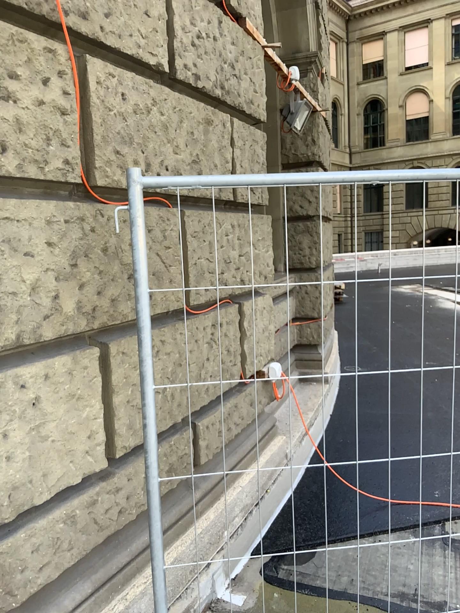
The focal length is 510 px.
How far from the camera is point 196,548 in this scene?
232 centimetres

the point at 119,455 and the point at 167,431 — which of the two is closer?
the point at 119,455

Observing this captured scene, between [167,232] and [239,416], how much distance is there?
1.24m

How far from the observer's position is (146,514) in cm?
217

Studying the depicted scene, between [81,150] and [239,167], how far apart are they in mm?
1321

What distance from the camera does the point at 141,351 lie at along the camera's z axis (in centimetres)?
151

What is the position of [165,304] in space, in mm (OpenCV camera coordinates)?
(-288, -3, 2250)

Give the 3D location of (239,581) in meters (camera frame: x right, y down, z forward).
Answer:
(0.04, 1.40, 2.60)

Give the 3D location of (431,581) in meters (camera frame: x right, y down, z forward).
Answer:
(0.99, 1.37, 2.53)

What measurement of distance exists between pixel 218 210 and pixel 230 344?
74 centimetres

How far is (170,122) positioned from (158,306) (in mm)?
808

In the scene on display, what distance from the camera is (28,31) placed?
1566mm

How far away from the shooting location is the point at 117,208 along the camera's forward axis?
76.3 inches

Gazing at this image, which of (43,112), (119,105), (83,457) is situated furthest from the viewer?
(119,105)

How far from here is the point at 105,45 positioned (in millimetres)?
1878

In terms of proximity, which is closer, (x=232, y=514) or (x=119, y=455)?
(x=119, y=455)

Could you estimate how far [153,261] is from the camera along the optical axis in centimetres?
227

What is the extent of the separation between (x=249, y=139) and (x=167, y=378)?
62.8 inches

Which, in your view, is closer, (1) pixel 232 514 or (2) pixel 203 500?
(2) pixel 203 500

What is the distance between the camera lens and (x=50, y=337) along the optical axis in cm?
166

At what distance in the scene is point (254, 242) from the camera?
10.1 ft

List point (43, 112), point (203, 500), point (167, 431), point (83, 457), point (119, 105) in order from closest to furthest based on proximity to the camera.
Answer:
point (43, 112), point (83, 457), point (119, 105), point (167, 431), point (203, 500)

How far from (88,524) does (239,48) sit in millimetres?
2528
